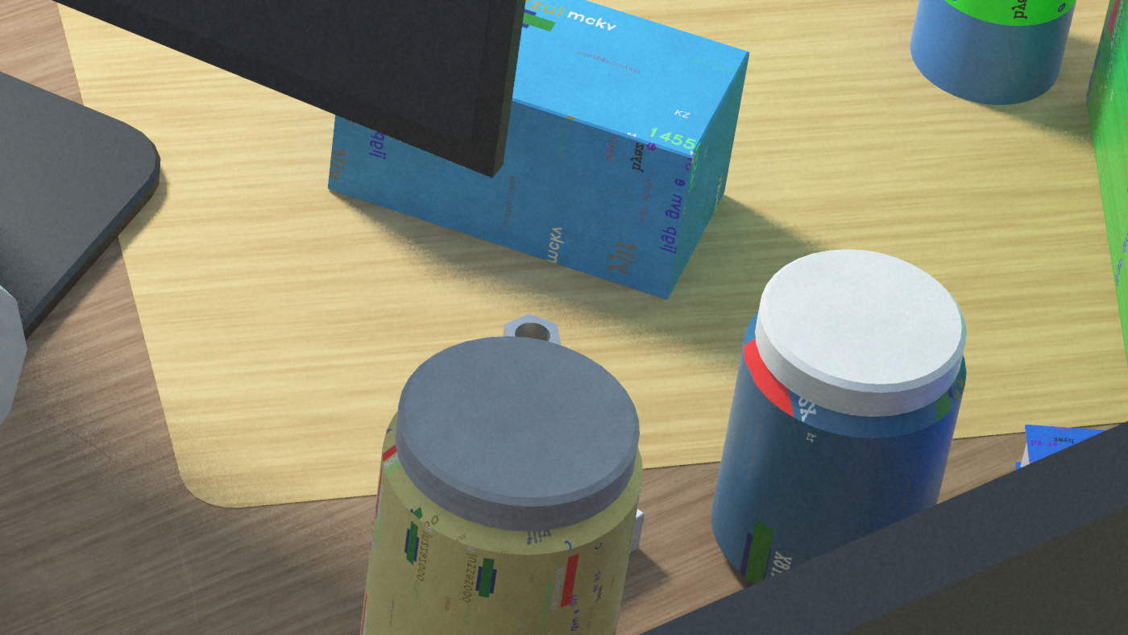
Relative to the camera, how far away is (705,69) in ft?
5.547

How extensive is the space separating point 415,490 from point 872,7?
1.523ft

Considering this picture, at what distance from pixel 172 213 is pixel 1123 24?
366 millimetres

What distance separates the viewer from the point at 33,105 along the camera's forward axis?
1.727 m

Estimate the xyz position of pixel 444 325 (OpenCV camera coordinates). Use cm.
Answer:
(-4.3, 0.3, 167.8)

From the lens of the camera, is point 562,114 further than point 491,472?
Yes

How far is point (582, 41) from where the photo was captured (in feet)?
5.560

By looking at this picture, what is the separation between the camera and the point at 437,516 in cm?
144.3

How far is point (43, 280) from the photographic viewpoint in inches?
65.26

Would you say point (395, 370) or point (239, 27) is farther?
point (395, 370)

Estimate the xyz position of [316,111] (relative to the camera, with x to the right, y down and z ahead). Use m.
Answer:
(-0.094, -0.078, 1.758)

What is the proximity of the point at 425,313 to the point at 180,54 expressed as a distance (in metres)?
0.165

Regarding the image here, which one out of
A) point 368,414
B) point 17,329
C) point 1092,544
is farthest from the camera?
point 368,414

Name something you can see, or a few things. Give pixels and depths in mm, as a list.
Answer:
- box (581, 149): 1670 mm

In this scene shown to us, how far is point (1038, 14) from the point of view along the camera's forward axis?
1.778 meters

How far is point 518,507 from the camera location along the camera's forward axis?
142.9cm

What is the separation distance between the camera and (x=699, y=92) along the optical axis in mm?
1681

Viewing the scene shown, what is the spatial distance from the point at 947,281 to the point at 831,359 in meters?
0.206
